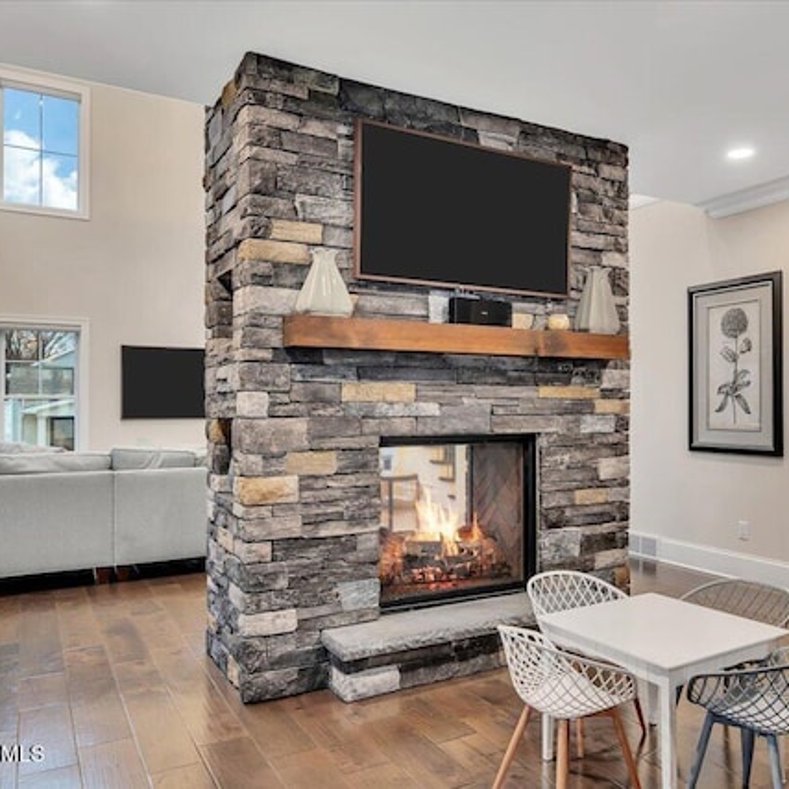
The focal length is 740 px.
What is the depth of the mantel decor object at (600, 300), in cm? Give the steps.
Endpoints: (597, 266), (597, 334)
Actual span: about 36.8 cm
Apparent span = 334 - 266 = 68 px
Distance = focal length * actual span / apparent span = 740 * 36.8 / 68 = 400.5 cm
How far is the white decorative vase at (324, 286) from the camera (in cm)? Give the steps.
Endpoints: (324, 247), (324, 315)
Actual span: about 29.5 cm
Apparent span = 315 - 247 = 68 px
Distance = focal length * actual span / apparent span = 740 * 29.5 / 68 = 321.0 cm
